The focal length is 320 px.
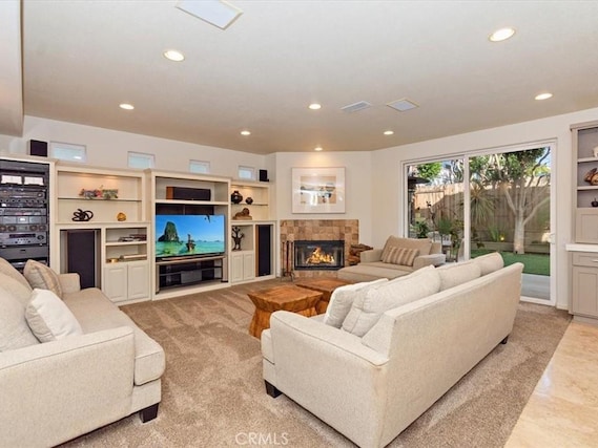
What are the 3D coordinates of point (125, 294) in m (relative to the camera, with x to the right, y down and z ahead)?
(-2.46, 1.00, 4.60)

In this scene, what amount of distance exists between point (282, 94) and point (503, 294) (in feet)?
9.34

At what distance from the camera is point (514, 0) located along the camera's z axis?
197 centimetres

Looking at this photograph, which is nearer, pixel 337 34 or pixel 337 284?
pixel 337 34

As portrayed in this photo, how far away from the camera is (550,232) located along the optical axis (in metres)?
4.42

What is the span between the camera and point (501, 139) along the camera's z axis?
4731 millimetres

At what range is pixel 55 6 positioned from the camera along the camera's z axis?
206cm

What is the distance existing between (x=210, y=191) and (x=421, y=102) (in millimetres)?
3821

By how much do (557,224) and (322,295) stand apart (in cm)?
346

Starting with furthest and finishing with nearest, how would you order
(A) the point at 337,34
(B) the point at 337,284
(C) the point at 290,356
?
1. (B) the point at 337,284
2. (A) the point at 337,34
3. (C) the point at 290,356

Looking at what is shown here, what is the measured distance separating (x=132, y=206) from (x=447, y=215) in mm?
5246

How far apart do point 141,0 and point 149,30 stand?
335 mm

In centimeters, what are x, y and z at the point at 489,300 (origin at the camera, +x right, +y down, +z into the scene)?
(137, 55, 230)

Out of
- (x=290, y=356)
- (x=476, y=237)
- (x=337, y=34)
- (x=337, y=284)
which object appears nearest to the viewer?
(x=290, y=356)

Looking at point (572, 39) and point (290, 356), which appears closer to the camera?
point (290, 356)

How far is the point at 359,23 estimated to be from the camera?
87.0 inches

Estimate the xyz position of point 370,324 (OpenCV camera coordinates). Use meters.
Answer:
(0.39, 0.55, 1.75)

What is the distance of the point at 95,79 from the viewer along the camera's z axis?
122 inches

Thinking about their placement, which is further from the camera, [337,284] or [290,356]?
[337,284]

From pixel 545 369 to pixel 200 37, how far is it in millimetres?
3745

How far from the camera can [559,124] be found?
4.22 meters

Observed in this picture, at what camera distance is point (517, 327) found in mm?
3503

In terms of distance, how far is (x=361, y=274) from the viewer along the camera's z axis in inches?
186
